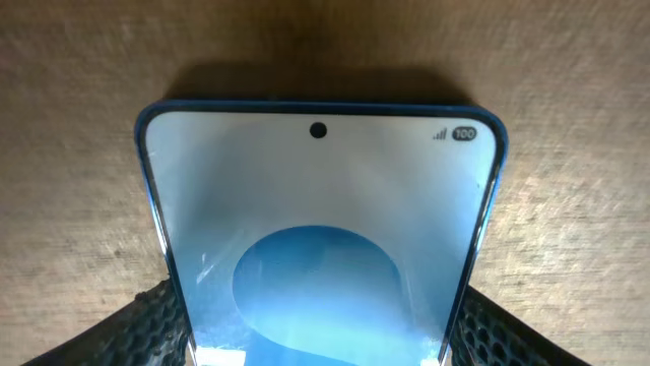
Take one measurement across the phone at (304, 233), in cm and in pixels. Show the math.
True size ≈ 7.4 cm
Edges: (158, 233), (481, 233)
Size in the image = 481 − 158 = 323 px
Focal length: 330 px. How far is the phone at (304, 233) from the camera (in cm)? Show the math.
Distance = focal length × true size / size in the image = 330 × 7.4 / 323 = 7.6 cm
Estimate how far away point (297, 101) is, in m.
0.071
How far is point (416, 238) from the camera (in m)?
0.074
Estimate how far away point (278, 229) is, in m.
0.074
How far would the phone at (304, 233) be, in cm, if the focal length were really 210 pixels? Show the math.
Distance = focal length × true size / size in the image = 210 × 7.4 / 323 = 4.8 cm
